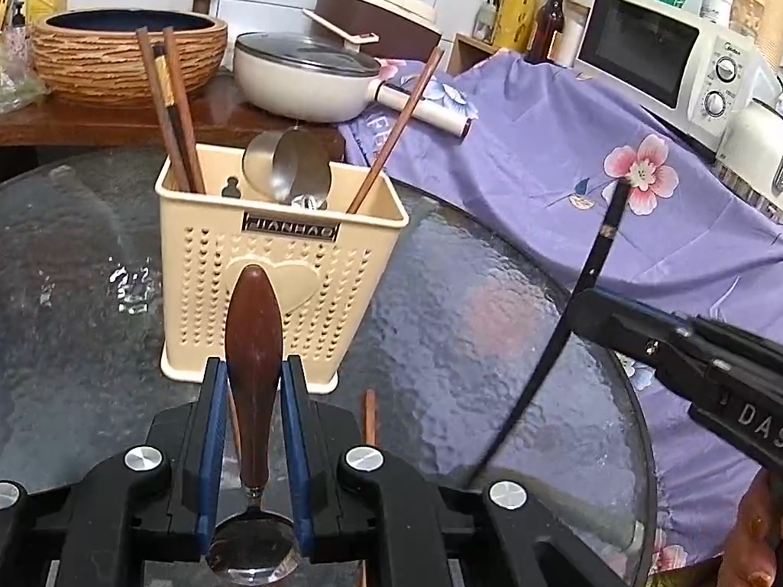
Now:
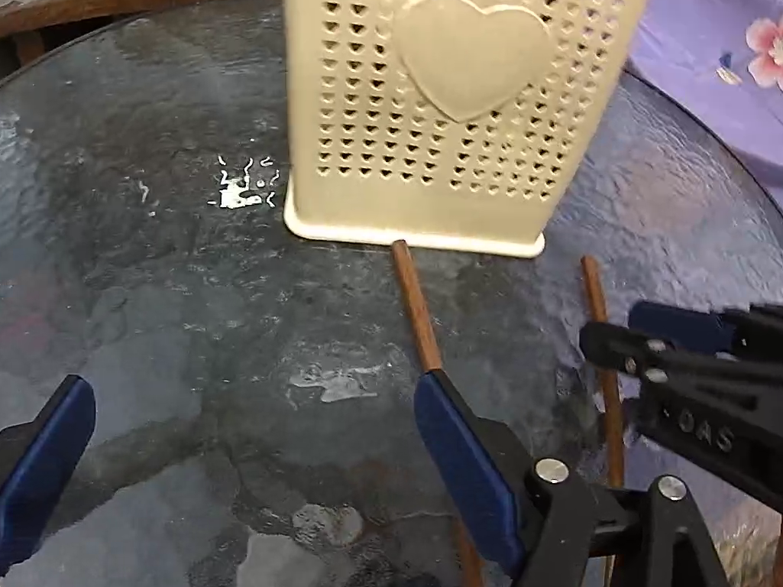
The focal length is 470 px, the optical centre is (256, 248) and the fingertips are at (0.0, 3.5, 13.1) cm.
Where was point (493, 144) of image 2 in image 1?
[289, 330]
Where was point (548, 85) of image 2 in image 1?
[322, 299]
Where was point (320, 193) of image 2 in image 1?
[182, 353]
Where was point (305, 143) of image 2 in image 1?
[172, 326]
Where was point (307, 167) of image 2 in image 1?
[174, 339]
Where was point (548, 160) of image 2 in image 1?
[328, 338]
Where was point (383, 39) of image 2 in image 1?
[216, 278]
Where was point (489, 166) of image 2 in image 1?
[287, 342]
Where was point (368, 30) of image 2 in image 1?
[207, 273]
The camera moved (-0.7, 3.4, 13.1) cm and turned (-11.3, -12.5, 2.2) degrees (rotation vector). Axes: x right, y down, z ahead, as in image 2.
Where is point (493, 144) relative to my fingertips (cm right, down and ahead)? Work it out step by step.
Same point in image 1: (289, 330)
Lens distortion: too large to triangulate
Depth by eye ≈ 16.7 cm
Right of the camera ≈ 9.5 cm
Down from the camera ≈ -4.2 cm
Offset = (right, down, depth) - fingertips = (9.5, -4.2, 16.7) - (0.0, 3.5, 13.1) = (9.5, -7.7, 3.6) cm
Between the fingers? no
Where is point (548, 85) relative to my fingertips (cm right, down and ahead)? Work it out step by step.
Same point in image 1: (322, 299)
Lens distortion: too large to triangulate
Depth by eye ≈ 14.3 cm
Right of the camera ≈ 10.9 cm
Down from the camera ≈ -6.1 cm
Offset = (right, down, depth) - fingertips = (10.9, -6.1, 14.3) - (0.0, 3.5, 13.1) = (10.9, -9.6, 1.2) cm
Between the fingers? no
